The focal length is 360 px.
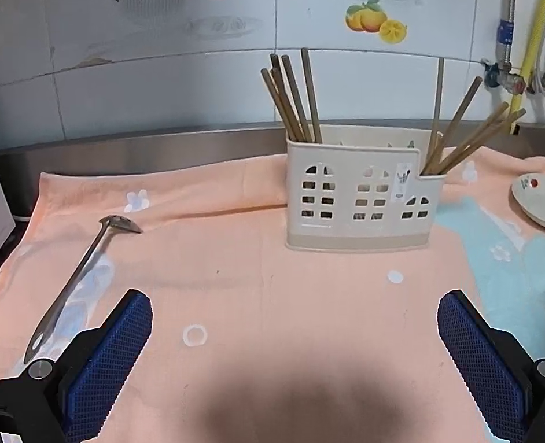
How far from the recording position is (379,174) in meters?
0.382

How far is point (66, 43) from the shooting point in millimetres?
398

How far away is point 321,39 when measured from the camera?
452mm

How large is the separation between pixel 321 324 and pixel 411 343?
94 millimetres

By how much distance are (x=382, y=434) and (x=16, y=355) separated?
36.4 cm

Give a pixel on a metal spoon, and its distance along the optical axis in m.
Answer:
[53, 310], 0.336 m

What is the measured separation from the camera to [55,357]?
0.956ft

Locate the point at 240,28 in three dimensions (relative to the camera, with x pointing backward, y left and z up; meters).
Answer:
(-0.431, 0.046, 0.259)

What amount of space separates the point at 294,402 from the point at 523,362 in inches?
9.68

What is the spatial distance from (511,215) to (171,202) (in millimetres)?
544

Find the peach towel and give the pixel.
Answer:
(234, 293)

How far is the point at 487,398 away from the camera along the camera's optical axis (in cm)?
7.2

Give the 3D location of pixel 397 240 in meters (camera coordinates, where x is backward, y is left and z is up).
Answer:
(-0.437, -0.160, -0.026)

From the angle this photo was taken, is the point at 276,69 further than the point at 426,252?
No

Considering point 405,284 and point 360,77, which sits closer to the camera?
point 405,284

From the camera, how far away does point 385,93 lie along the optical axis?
51.0cm

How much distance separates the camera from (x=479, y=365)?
0.078 metres

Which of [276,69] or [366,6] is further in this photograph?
[366,6]

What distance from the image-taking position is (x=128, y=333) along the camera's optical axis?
0.317ft

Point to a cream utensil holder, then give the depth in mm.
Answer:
[360,200], 404 mm
